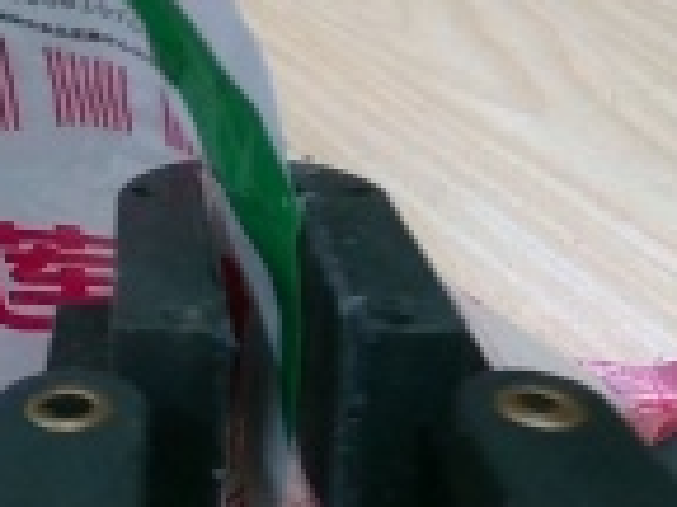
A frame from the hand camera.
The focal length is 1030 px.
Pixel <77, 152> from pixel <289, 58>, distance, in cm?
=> Around 21.3 centimetres.
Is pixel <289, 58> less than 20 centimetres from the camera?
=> No.
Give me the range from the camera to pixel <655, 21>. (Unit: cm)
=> Around 32.3 centimetres.
